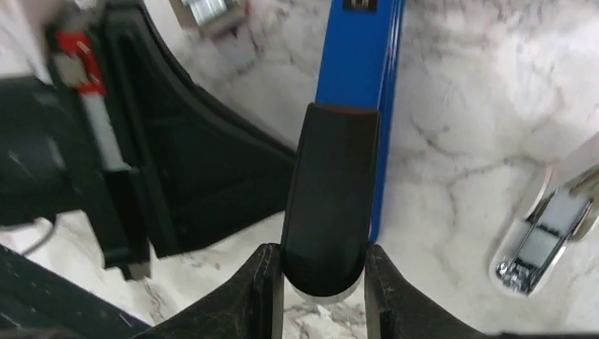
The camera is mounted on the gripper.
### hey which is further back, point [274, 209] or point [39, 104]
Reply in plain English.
Point [274, 209] is the more distant one.

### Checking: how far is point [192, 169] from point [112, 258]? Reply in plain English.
Straight line: 4.7 cm.

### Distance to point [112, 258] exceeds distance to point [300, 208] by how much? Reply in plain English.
It's 3.7 cm farther away.

